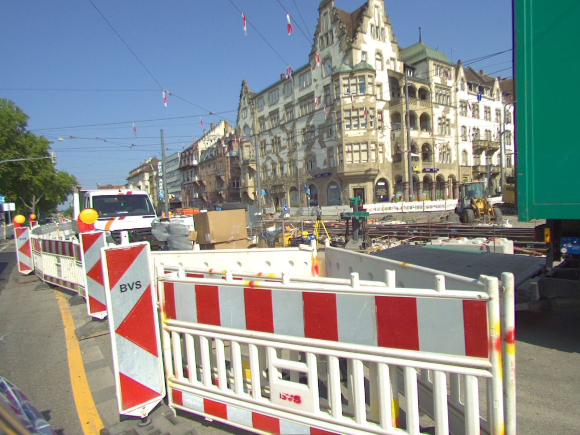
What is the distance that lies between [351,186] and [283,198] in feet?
46.9

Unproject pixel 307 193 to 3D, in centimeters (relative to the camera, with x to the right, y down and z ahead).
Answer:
(212, -276, 4192)

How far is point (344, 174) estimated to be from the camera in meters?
39.7

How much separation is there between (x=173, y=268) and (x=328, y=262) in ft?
12.1

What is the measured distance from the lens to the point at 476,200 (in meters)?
23.5

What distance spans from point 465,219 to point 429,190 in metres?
25.0

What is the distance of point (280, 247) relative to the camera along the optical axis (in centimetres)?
367

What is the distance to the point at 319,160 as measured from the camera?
44879 millimetres

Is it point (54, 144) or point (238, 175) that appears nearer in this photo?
point (54, 144)

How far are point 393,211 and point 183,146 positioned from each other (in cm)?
2288

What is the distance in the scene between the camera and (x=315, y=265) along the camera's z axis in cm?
864

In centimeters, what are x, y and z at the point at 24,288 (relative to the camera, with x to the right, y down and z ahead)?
(-612, 159, 853)

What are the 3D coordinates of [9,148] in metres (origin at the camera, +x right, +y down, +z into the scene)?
(-36.37, -8.69, 48.05)

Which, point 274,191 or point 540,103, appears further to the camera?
point 274,191

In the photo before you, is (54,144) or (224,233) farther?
(54,144)

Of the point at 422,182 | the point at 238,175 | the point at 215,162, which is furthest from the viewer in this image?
the point at 215,162

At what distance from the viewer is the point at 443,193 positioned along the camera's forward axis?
149 ft

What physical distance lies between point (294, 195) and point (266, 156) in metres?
8.92

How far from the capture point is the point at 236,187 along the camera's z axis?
69.1m

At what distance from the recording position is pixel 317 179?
4555 centimetres

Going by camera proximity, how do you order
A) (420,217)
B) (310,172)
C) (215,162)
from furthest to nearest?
(215,162)
(310,172)
(420,217)

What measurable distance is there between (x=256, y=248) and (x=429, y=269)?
2368 millimetres

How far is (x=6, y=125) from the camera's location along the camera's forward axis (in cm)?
4466
